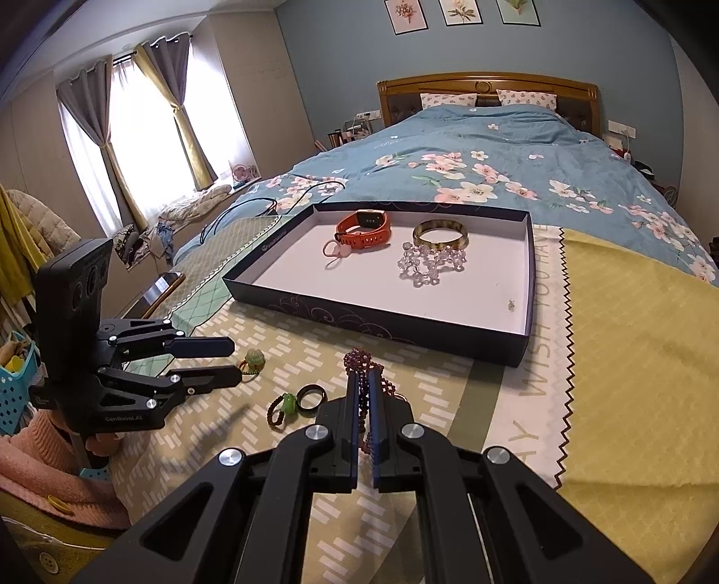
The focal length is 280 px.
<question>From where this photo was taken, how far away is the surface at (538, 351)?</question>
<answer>6.5 inches</answer>
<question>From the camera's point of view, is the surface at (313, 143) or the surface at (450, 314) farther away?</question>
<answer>The surface at (313, 143)</answer>
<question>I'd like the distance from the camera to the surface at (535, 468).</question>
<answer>4.4 inches</answer>
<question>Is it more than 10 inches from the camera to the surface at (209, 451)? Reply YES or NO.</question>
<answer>NO</answer>
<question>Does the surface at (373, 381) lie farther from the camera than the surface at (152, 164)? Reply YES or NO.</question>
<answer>NO</answer>
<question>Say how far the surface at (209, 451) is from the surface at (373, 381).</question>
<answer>5.8 inches</answer>
